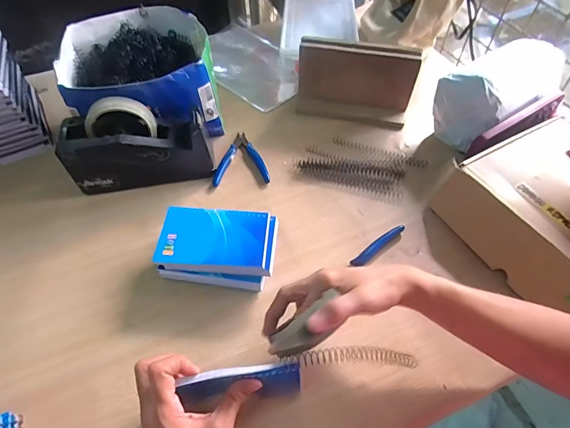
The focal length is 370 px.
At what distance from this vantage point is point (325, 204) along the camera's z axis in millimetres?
578

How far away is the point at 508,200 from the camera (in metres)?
0.48

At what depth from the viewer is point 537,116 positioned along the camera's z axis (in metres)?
0.64

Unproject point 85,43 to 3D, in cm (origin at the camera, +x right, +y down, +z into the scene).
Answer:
(-34.9, -29.8, 64.4)

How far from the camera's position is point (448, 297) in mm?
358

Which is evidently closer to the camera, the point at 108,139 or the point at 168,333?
the point at 168,333

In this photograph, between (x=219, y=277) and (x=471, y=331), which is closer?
(x=471, y=331)

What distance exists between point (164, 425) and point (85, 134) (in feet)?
1.39

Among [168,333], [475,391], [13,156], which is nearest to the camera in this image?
[475,391]

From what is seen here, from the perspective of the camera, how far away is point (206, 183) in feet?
1.97

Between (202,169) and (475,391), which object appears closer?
(475,391)

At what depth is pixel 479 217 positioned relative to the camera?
501 mm

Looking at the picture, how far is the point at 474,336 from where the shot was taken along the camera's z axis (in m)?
0.36

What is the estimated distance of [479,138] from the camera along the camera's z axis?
1.805 feet

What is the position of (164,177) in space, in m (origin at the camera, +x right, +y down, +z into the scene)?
(-0.193, -0.058, 0.590)

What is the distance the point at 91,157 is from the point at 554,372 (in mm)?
613

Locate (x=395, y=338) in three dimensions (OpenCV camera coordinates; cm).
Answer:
(13.5, 15.1, 44.8)

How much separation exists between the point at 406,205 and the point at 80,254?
1.562 feet

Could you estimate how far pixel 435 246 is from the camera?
525 millimetres

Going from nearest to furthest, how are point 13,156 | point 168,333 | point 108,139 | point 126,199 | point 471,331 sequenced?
point 471,331, point 168,333, point 108,139, point 126,199, point 13,156

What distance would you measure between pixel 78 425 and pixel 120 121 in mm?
385

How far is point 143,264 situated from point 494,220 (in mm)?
475

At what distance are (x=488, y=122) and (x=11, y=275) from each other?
27.91 inches
